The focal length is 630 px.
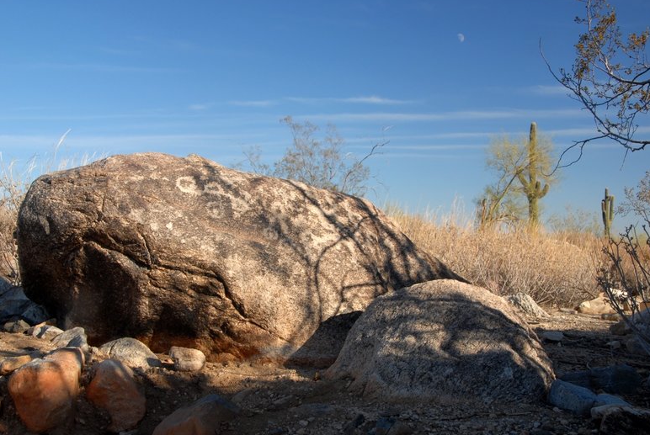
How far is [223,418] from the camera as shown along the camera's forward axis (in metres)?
3.49

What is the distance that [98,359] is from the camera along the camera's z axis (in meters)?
4.15

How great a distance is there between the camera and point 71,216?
462 centimetres

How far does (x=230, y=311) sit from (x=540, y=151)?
51.9 feet

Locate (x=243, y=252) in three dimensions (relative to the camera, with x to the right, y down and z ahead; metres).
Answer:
(-0.59, 0.26, 4.60)

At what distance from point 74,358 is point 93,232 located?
1.10 m

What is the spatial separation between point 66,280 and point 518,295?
4.93 meters

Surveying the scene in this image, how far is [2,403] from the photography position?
359cm

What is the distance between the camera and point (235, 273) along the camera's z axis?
451 cm

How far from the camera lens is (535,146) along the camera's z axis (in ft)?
59.9

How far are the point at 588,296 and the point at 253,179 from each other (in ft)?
19.4

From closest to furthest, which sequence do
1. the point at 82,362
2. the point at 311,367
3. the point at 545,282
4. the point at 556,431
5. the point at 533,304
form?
the point at 556,431 < the point at 82,362 < the point at 311,367 < the point at 533,304 < the point at 545,282

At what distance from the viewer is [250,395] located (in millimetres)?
3885

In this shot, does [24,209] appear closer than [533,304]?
Yes

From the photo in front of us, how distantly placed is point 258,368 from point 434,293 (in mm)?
1371

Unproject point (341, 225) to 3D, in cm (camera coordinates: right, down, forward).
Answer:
(13, 7, 515)

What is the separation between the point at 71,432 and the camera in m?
3.53

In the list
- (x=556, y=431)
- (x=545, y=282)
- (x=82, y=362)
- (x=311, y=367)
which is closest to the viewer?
(x=556, y=431)

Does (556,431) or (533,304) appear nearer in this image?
(556,431)

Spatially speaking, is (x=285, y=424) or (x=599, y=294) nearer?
(x=285, y=424)

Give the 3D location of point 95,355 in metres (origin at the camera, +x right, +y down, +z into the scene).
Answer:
(-1.53, 0.92, 4.23)

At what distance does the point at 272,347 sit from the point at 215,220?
103 cm

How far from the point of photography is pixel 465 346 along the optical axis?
3.81 metres
